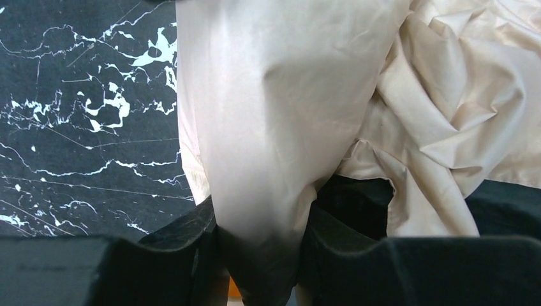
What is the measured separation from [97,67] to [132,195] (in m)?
0.092

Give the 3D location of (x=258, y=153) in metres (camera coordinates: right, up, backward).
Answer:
(-0.002, 0.000, -0.084)

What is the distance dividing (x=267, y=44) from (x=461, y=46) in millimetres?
95

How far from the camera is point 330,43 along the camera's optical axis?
0.289ft

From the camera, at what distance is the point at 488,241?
34 mm

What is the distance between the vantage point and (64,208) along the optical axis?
0.753 ft

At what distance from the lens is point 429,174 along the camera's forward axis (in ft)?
0.419

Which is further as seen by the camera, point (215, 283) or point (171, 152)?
point (171, 152)

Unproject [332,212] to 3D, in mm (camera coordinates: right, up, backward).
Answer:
(38, -33, -157)

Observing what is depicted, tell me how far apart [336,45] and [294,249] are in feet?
0.235

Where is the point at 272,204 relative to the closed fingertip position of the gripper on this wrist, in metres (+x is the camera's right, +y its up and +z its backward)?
(0.004, 0.002, 0.060)

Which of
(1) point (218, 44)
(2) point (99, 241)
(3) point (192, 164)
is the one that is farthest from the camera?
(3) point (192, 164)

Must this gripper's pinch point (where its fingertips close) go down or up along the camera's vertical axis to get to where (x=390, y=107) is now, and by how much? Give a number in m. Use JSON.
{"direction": "up", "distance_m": 0.040}

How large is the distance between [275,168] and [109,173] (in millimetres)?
169

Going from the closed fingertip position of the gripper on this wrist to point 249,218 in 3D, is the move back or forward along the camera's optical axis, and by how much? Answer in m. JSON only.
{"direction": "back", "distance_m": 0.057}

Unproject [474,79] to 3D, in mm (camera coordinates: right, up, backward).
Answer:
(93, 34, -121)

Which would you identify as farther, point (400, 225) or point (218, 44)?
point (400, 225)

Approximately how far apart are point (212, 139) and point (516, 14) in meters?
0.133

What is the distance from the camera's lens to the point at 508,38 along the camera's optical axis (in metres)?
0.114

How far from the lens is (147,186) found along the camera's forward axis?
196 mm

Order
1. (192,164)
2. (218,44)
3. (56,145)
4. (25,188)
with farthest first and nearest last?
(25,188) > (56,145) > (192,164) > (218,44)

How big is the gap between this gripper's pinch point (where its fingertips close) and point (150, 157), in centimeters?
8.8

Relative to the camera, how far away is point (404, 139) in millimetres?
132

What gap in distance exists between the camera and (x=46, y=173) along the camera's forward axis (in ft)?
0.741

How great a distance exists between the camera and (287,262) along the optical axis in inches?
4.02

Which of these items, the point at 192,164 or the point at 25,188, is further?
the point at 25,188
